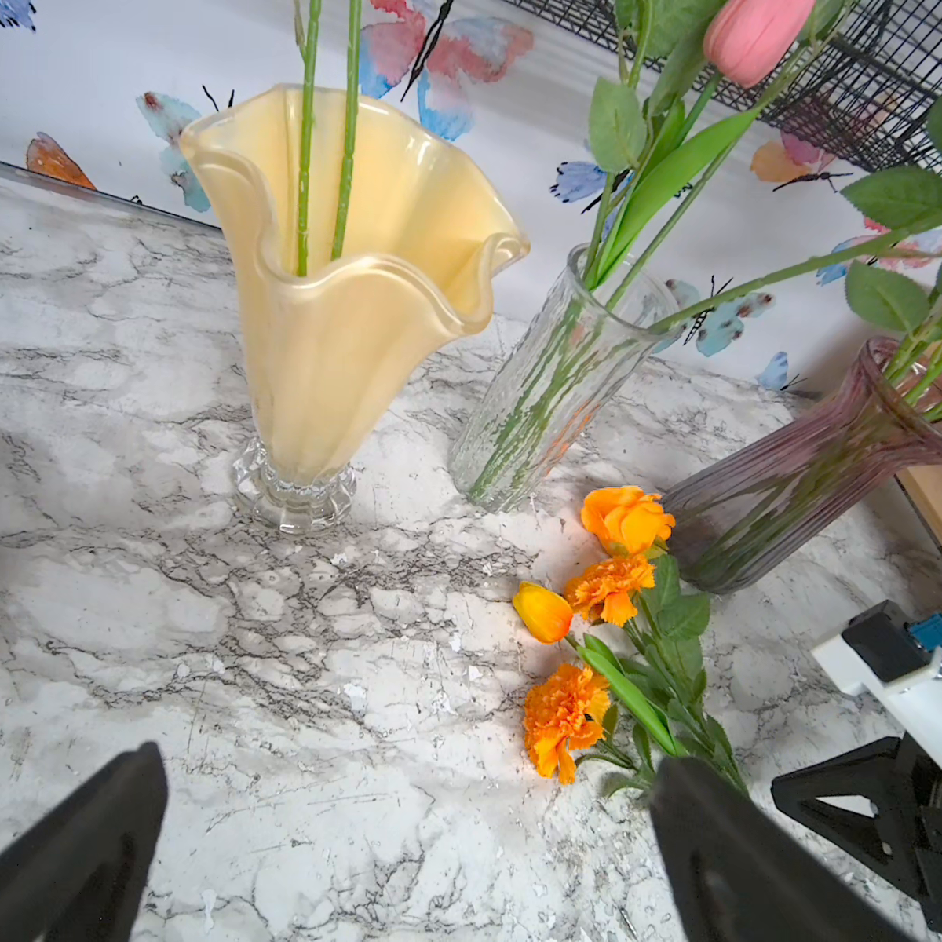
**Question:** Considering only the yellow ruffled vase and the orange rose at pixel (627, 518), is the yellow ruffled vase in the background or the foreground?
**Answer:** the foreground

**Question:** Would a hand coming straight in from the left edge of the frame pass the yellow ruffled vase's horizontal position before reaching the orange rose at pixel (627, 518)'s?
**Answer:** yes

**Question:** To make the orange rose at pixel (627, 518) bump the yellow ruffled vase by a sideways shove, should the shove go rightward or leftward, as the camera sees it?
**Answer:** leftward

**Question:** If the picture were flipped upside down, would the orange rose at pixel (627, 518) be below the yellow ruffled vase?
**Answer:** no

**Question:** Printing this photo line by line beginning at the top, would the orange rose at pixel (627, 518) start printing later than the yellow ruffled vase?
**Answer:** yes

